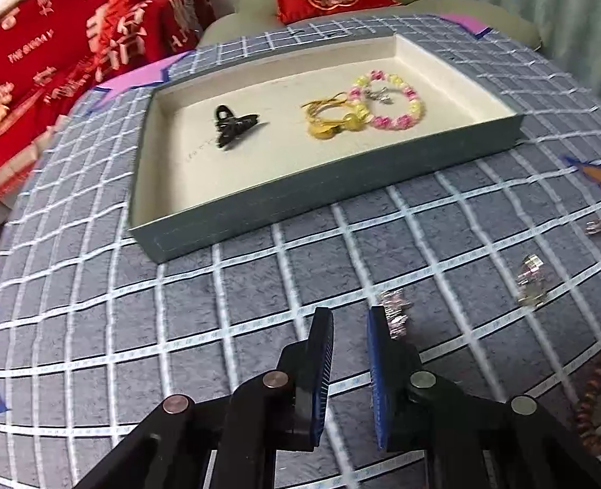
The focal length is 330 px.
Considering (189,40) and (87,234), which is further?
(189,40)

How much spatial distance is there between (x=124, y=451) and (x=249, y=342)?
4.34 inches

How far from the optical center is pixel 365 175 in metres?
0.195

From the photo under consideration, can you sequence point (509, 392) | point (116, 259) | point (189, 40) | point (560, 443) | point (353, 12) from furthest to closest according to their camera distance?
point (353, 12) > point (189, 40) > point (116, 259) > point (509, 392) > point (560, 443)

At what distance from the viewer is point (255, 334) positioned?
0.162 metres

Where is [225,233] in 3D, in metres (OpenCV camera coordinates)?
(-0.046, -0.006, 0.196)

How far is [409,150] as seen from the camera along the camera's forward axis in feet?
0.620

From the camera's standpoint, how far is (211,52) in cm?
43.9

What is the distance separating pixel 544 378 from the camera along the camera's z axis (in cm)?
11.9

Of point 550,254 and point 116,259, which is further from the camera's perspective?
point 116,259

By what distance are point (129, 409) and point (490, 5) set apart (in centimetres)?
120.9

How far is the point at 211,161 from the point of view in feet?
0.813

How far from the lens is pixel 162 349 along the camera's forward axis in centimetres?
16.3

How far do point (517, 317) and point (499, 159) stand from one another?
5.27 inches

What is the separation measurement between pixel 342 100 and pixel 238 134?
0.313 ft

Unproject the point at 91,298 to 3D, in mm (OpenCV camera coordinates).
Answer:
(-145, 37, 189)

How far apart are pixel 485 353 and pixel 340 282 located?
8.5cm

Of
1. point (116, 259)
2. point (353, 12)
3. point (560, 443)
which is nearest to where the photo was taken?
point (560, 443)

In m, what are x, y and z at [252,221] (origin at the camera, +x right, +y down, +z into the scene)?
(-0.029, -0.014, 0.195)

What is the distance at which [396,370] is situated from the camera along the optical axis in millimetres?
80

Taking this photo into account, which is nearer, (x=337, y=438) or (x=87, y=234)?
(x=337, y=438)

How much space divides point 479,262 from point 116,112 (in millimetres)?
441

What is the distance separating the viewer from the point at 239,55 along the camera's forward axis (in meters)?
0.399
